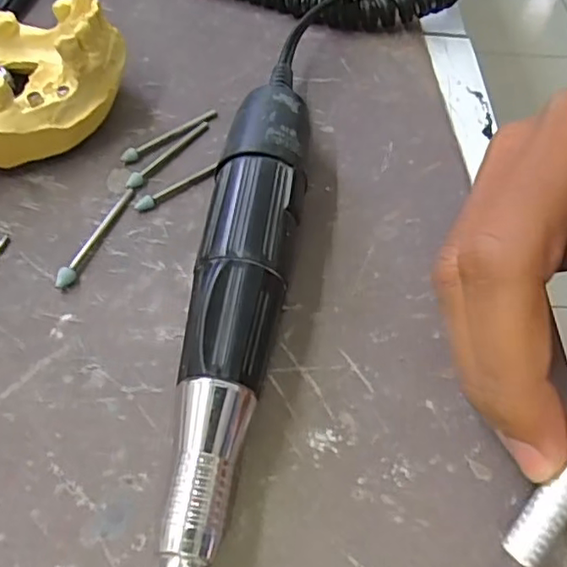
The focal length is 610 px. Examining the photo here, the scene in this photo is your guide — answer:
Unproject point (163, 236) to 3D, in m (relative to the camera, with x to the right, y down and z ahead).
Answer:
(-0.038, -0.016, 0.195)

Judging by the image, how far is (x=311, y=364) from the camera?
174 mm

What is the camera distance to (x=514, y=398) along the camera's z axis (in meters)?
0.135

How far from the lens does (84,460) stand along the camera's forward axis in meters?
0.157

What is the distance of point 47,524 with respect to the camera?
149 millimetres

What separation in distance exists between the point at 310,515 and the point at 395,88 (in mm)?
168

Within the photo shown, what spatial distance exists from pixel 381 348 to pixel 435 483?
0.123 feet

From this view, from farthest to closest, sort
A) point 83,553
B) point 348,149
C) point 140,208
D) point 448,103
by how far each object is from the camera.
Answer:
point 448,103 → point 348,149 → point 140,208 → point 83,553

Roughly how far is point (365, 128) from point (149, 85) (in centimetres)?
8.8

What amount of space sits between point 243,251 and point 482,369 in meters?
0.065

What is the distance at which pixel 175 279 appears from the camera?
18.7 centimetres

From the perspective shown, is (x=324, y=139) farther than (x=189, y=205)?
Yes

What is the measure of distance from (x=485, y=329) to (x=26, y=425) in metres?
0.115

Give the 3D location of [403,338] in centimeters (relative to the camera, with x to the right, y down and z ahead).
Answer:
(3.5, 1.5, 17.9)

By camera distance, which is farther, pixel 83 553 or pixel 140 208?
pixel 140 208

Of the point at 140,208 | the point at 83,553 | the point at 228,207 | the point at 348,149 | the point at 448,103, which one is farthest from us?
the point at 448,103

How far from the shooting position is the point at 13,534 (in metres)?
0.148

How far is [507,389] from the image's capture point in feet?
0.445

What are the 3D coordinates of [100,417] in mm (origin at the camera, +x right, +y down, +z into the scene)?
(-47, 34, 163)

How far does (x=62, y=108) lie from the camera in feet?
0.656

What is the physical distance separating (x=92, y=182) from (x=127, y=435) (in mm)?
91

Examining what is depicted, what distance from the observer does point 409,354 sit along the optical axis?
17.6 cm
